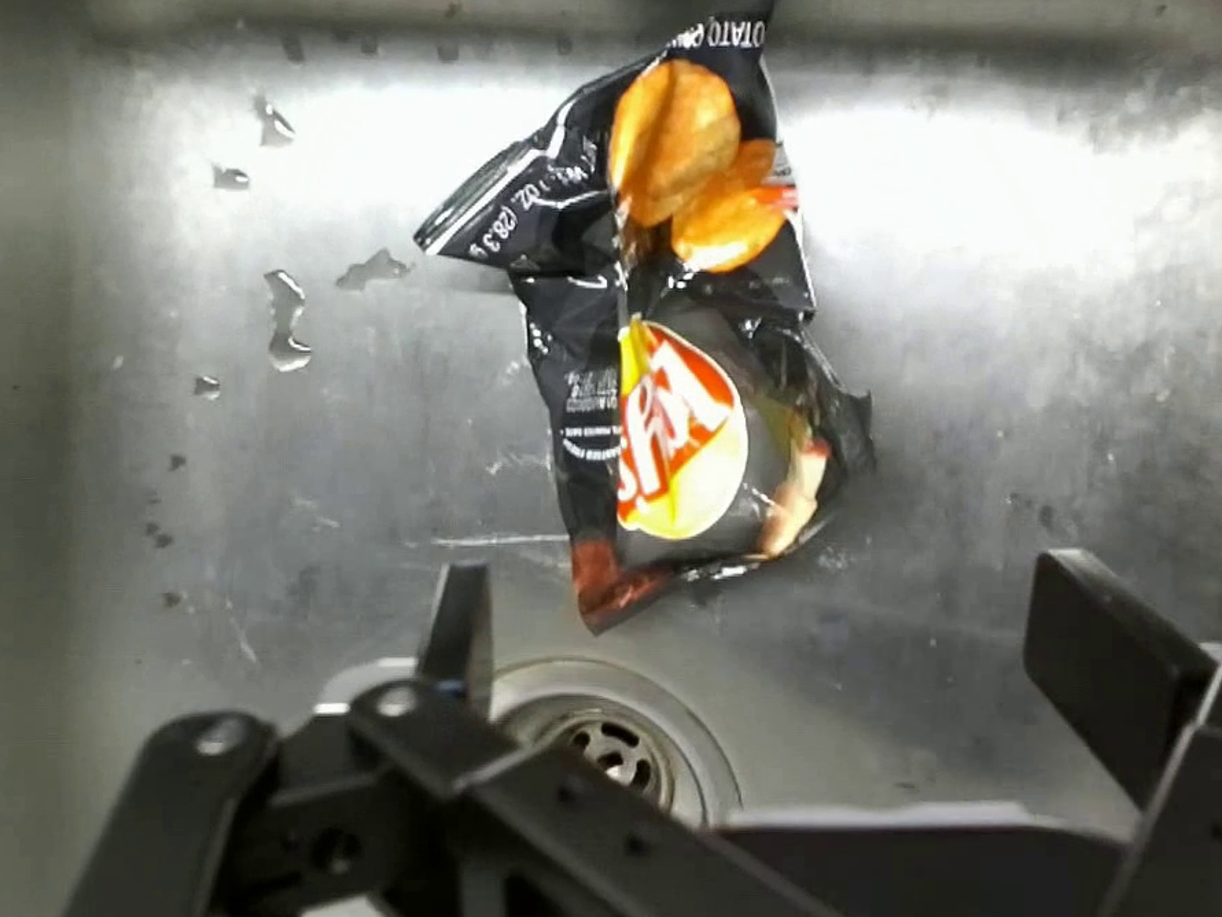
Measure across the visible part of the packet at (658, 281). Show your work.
Physical span ≈ 14.2 cm
Opposite edges: (575, 92), (780, 555)
Apparent span = √((780 - 575)² + (555 - 92)²) = 506 px
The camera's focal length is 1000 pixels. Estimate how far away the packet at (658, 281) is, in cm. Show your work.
Distance from the camera = focal length × physical span / apparent span = 1000 × 14.2 / 506 = 28.1 cm
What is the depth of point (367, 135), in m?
0.32
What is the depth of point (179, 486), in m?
0.35
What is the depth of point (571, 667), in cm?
33.7
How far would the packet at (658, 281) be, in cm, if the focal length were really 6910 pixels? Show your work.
Distance from the camera = focal length × physical span / apparent span = 6910 × 14.2 / 506 = 193.9 cm
